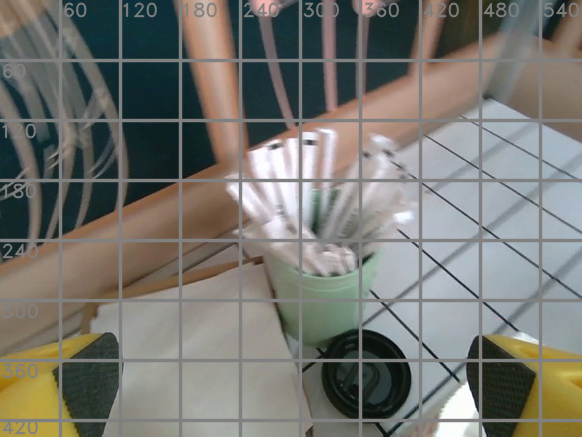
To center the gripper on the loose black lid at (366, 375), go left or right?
Right.
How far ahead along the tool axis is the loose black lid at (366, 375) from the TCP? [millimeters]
197 mm.
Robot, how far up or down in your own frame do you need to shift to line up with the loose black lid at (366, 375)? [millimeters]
Down 241 mm.
